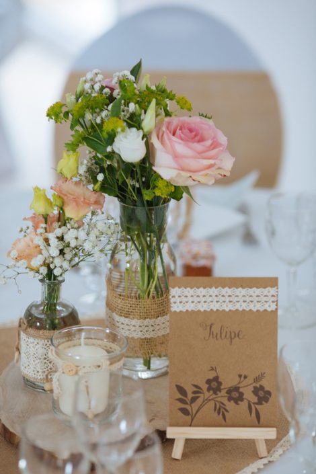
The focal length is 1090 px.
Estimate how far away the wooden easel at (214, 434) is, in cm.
104.8
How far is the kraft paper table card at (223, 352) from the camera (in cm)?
104.9
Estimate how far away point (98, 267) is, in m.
1.482
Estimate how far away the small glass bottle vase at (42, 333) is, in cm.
112.1
